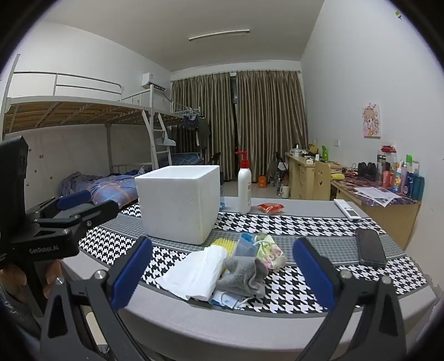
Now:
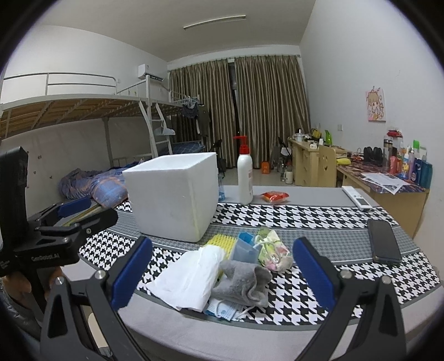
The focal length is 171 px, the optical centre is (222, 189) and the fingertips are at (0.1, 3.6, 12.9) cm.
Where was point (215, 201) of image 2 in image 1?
[217, 209]
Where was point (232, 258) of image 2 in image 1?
[235, 255]
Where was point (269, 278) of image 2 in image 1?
[266, 273]
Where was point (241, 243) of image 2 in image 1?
[243, 241]
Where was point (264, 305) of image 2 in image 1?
[261, 296]
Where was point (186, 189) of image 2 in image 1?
[195, 197]
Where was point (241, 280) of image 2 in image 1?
[244, 270]
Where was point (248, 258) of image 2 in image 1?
[249, 254]
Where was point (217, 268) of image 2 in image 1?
[221, 264]
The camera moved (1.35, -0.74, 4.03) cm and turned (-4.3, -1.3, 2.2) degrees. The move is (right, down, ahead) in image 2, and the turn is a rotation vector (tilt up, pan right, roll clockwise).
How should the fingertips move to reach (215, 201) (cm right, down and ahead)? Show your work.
In image 1: (217, 209)
Lens distortion: small
Corrected for the turn = (217, 209) rotated by (4.3, 1.3, -2.2) degrees = (221, 196)
Parallax in x = 221 - 215 = 6 px, too small to triangulate
Depth by eye ≈ 37.8 cm
Right of the camera = (x - centre x) · depth / focal length = (215 - 222) · 37.8 / 171 = -1.5 cm
Down from the camera = (y - centre y) · depth / focal length = (201 - 189) · 37.8 / 171 = 2.7 cm
From the fingertips = (right, down, depth) - fingertips = (-1.5, 2.7, 37.8) - (0.1, 3.6, 12.9) = (-1.6, -0.9, 24.9) cm
Is that point where the fingertips would close? no
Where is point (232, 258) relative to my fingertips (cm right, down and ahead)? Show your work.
In image 1: (235, 255)
Lens distortion: small
Corrected for the turn = (235, 255) rotated by (4.3, 1.3, -2.2) degrees = (241, 240)
Parallax in y = 240 - 258 = -18 px
Pixels from centre = 240 - 189 = 51 px
Depth = (focal length · move down - pixels from centre · move ahead) / parallax = (171 · (-0.74) - 51 · 4.03) / (-18) = (-126.54 - 205.53) / (-18) = -332.07 / (-18) = 18.4 cm
Right of the camera ≈ 1.2 cm
Down from the camera ≈ 8.0 cm
From the fingertips = (right, down, depth) - fingertips = (1.2, 8.0, 18.4) - (0.1, 3.6, 12.9) = (1.1, 4.4, 5.5) cm
Is that point where the fingertips would close? no
